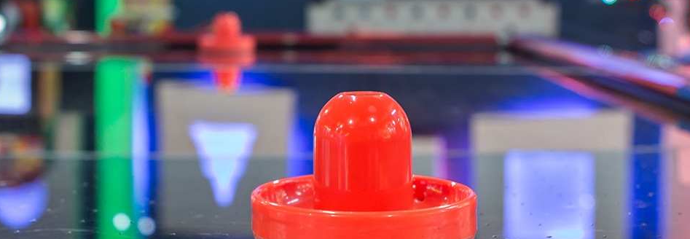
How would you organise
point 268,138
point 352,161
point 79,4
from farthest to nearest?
point 79,4 > point 268,138 > point 352,161

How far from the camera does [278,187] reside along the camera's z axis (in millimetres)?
459

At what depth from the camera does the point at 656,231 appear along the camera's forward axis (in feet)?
1.57

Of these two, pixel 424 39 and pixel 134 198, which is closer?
pixel 134 198

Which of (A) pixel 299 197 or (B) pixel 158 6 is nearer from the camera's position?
(A) pixel 299 197

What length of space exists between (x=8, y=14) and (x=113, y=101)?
13.9 ft

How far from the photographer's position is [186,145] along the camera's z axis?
795 mm

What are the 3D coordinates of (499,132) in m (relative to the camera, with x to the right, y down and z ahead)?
(0.15, 0.01, 0.92)

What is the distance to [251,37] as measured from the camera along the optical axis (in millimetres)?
2837

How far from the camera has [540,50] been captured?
238 centimetres

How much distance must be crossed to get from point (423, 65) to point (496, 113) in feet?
3.21

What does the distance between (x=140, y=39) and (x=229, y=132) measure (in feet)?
6.96

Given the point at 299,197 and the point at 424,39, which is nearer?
the point at 299,197

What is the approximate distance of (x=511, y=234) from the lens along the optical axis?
1.53ft

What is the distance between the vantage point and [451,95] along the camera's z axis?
132 cm

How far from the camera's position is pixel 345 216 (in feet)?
1.25

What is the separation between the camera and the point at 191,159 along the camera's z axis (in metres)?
0.71

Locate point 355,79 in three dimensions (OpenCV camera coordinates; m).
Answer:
(0.02, -0.07, 1.66)

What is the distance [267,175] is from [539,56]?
183cm

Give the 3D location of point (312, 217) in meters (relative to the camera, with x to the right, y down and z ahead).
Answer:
(-0.01, 0.04, 0.39)

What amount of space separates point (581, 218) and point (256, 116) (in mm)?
585

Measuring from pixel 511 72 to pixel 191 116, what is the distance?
975mm

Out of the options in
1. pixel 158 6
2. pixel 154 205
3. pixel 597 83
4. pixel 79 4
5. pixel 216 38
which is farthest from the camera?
pixel 79 4
